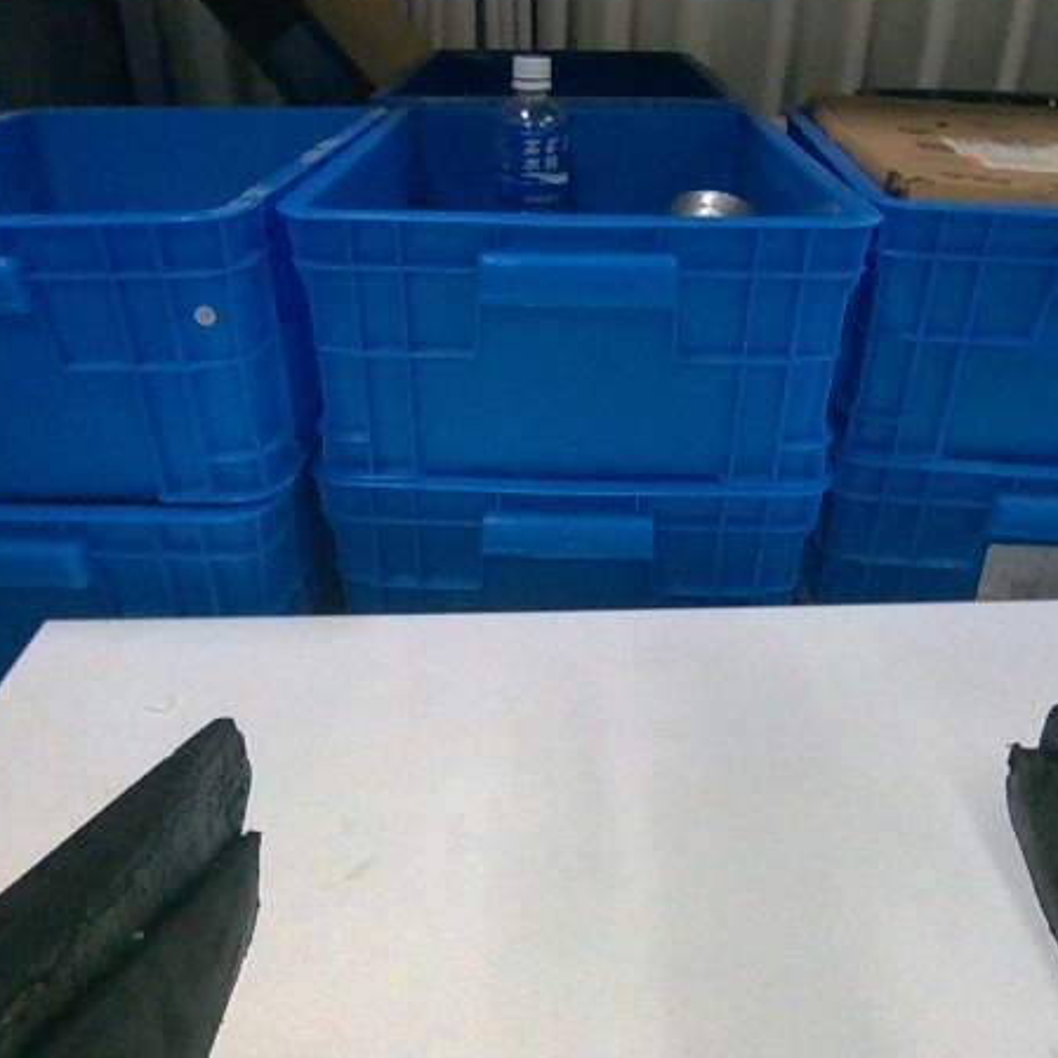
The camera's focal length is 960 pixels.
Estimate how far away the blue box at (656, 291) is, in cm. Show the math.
Physical span: about 28.7 cm
Edges: (308, 287), (848, 294)
Span in the image = sqrt((848 - 308)^2 + (294 - 287)^2) = 540 px
Distance from the camera = focal length * physical span / span in the image = 960 * 28.7 / 540 = 51.0 cm
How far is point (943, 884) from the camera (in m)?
0.383
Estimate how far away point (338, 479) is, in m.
0.563
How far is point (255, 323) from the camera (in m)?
0.498
